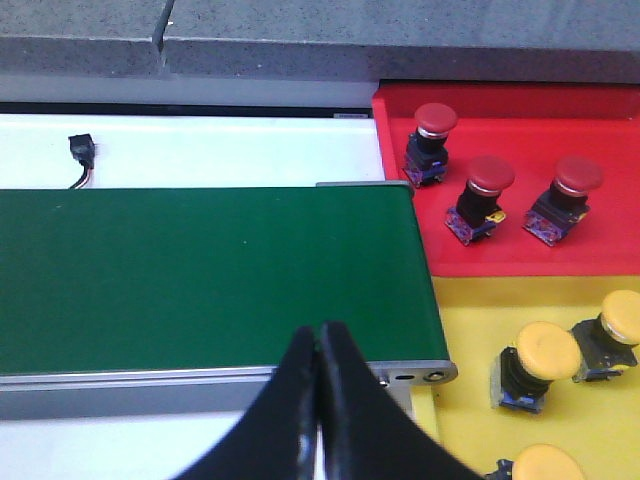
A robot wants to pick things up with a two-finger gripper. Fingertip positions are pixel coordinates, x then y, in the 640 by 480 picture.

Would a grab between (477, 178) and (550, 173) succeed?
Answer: No

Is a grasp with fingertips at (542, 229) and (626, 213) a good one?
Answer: No

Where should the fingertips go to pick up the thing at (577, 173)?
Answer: [[532, 181], [600, 212]]

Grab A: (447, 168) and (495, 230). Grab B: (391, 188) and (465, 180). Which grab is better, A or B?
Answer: A

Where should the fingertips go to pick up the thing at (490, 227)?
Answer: [[447, 184], [515, 209]]

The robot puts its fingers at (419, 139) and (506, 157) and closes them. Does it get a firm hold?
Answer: No

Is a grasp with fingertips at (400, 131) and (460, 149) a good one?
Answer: Yes

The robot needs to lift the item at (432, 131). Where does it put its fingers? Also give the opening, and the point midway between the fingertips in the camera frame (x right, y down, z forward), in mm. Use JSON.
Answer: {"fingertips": [[399, 133], [461, 147]], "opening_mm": 58, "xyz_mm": [105, -82, 460]}

